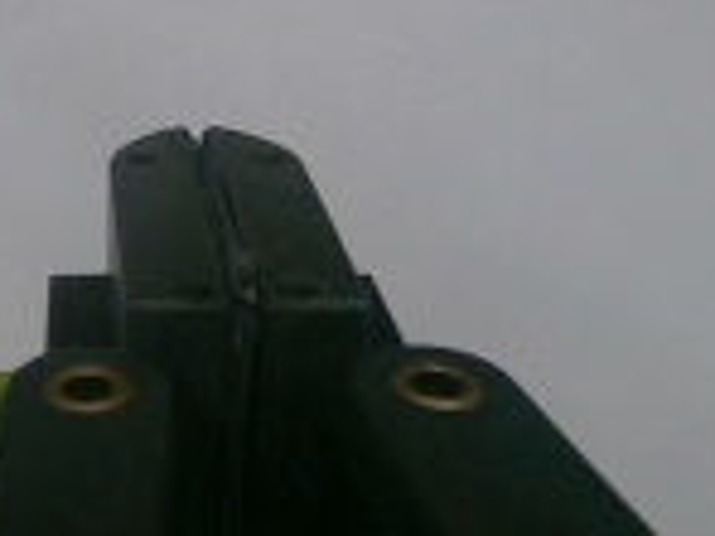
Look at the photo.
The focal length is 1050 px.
how far away is the surface at x=644, y=176 from the surface at x=79, y=7
a. 5.4 cm
b. 21.1 cm
c. 10.7 cm
-> c.
Estimate the distance that separates the surface at x=673, y=364 and the surface at x=480, y=55.
a. 3.0 cm
b. 6.5 cm
c. 1.4 cm
-> b.
Estimate the true distance between the surface at x=258, y=79 and the surface at x=185, y=36.
-> 1.7 cm
Give the depth of the surface at x=79, y=7 relative to the camera.
a. 19.5 cm
b. 34.6 cm
-> a.
Let me know the depth of the surface at x=673, y=364.
a. 18.1 cm
b. 26.4 cm
c. 12.5 cm
-> a.
